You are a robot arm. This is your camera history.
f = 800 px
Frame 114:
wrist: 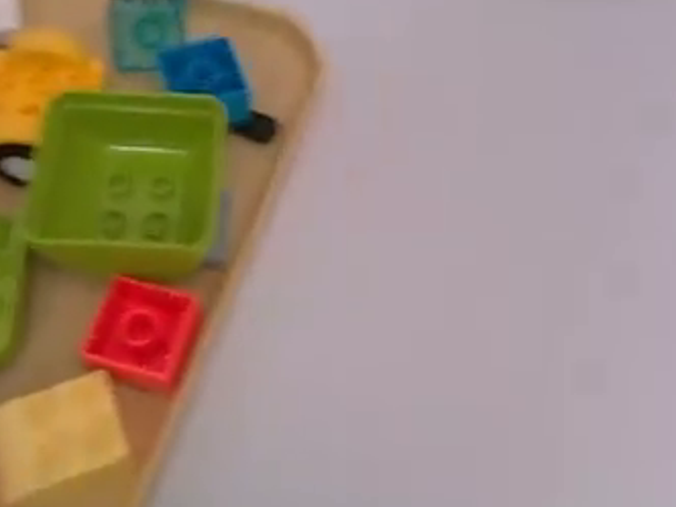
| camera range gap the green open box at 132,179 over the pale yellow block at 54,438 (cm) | 4.7 |
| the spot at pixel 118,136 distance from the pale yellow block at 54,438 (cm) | 11.6 |
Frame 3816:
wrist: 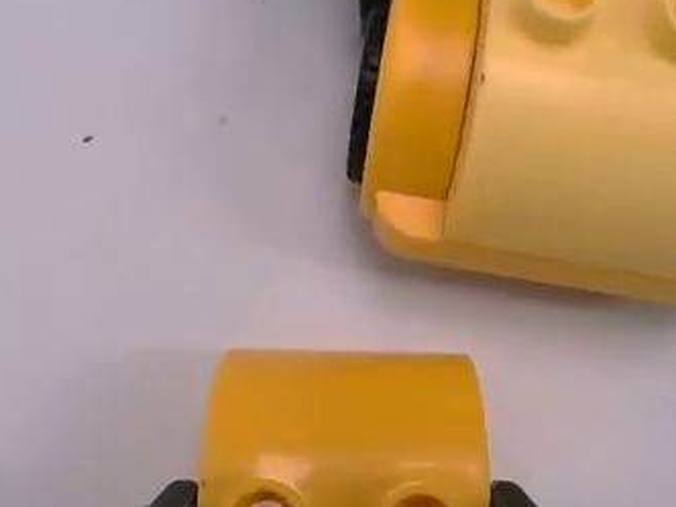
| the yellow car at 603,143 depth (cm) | 9.7 |
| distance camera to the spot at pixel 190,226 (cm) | 12.9 |
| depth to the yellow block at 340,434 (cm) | 8.9 |
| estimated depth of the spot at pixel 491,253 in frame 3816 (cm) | 11.1 |
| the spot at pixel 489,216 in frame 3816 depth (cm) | 10.5 |
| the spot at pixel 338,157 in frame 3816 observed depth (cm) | 13.3 |
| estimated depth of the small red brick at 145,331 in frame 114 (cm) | 27.9 |
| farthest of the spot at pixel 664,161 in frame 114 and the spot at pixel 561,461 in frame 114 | spot at pixel 664,161 in frame 114 |
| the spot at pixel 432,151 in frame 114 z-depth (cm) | 34.5 |
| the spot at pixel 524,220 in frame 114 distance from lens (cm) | 33.1 |
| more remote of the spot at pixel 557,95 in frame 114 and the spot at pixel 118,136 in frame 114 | spot at pixel 557,95 in frame 114 |
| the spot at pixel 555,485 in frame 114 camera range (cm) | 28.2 |
